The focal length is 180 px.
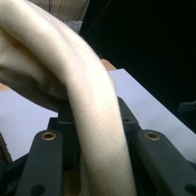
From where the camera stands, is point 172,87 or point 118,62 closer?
point 172,87

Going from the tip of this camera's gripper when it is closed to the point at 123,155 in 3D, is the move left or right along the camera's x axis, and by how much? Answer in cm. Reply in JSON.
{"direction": "right", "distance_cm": 1.7}

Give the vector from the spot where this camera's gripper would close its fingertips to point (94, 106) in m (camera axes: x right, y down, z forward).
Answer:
(0.006, -0.004, -0.042)

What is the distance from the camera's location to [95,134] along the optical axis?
6.9 cm

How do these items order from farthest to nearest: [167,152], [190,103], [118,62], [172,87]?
1. [118,62]
2. [172,87]
3. [190,103]
4. [167,152]

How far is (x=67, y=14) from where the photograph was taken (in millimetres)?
1675

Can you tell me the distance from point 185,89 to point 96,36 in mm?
854

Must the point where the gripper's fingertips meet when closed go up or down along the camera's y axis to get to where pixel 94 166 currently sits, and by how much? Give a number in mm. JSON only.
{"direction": "down", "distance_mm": 19}

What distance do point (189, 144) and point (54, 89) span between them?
24.22 inches

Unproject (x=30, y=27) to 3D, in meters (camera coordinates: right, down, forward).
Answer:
(-0.029, -0.030, 0.072)

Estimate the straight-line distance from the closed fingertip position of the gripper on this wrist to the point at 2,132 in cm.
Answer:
30.4

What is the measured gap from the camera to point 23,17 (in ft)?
0.234

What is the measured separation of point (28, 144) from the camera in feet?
1.152

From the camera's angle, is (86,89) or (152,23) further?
(152,23)

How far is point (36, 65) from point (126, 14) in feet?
4.816

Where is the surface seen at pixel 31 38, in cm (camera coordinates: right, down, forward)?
(-2.8, -2.5, 7.3)

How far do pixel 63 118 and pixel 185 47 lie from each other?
1248mm

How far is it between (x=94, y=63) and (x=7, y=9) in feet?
0.145

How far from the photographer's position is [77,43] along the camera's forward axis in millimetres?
86

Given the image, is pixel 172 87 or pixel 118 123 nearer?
pixel 118 123

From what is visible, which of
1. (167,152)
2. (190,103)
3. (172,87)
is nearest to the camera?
(167,152)

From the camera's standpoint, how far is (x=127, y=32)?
4.620ft

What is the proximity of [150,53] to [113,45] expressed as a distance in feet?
1.105

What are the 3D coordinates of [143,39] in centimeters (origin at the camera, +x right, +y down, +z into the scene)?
(31.9, -42.0, 133.3)

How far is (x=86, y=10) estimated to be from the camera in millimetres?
1645

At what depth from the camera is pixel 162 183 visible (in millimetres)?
53

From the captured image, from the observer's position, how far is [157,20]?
1255 mm
